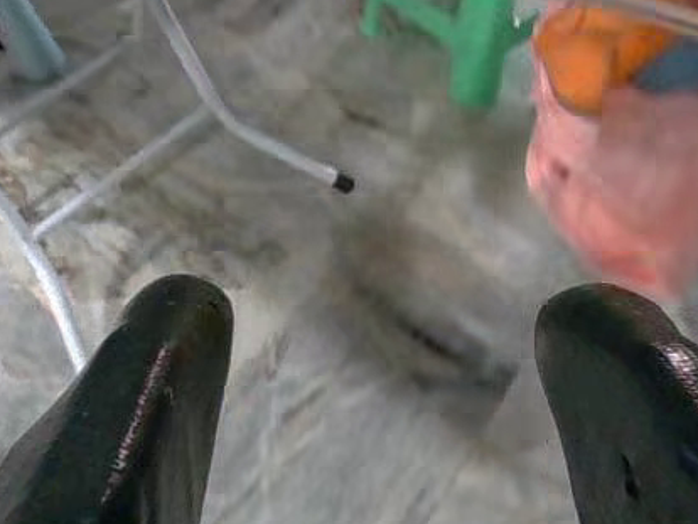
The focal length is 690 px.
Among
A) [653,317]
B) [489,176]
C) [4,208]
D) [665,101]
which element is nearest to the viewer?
[653,317]

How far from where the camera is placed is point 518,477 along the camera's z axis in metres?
0.82

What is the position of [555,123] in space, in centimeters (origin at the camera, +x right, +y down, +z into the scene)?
(16.1, -10.8, 53.8)

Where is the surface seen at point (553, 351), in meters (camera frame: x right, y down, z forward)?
(0.030, 0.013, 0.101)

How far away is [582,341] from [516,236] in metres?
0.96

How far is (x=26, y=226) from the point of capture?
34.05 inches

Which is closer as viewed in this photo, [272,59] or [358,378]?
[358,378]

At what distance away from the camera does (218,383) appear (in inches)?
3.72

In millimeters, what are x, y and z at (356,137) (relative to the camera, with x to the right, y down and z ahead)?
(13, -205, 1136)

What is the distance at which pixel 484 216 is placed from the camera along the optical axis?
104.4cm

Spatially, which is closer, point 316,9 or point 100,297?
point 100,297

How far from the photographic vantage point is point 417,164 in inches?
43.18

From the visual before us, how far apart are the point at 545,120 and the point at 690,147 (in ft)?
0.45

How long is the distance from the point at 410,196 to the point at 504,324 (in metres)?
0.25

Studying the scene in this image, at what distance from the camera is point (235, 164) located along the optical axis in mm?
1109

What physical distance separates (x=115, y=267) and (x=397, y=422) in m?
0.47

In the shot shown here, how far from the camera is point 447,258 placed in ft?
3.27

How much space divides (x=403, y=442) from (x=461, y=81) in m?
0.63

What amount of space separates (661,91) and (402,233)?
0.52 meters

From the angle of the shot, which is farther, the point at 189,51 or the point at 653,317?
the point at 189,51

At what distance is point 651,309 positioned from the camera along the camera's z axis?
0.283 ft

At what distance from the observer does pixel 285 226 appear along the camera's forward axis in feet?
3.37

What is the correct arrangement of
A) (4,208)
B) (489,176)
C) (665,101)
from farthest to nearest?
(489,176), (4,208), (665,101)
